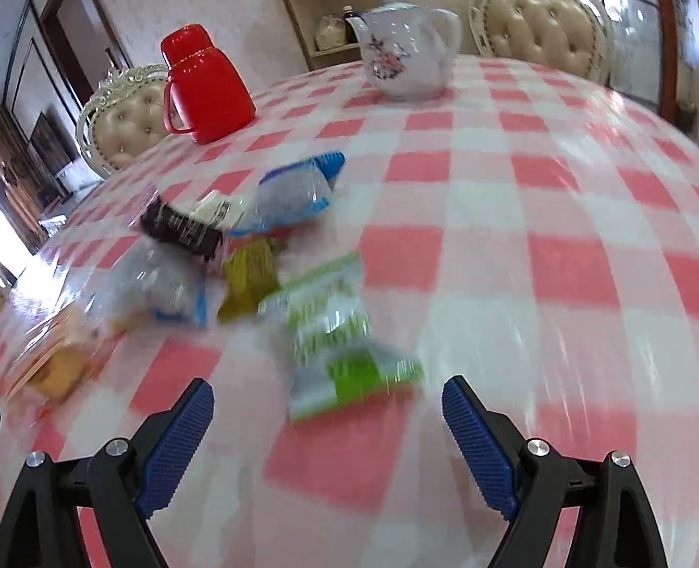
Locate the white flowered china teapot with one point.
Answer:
(406,49)
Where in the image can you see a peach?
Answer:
I can't see the peach here.
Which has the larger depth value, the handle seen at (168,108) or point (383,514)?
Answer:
The handle seen at (168,108)
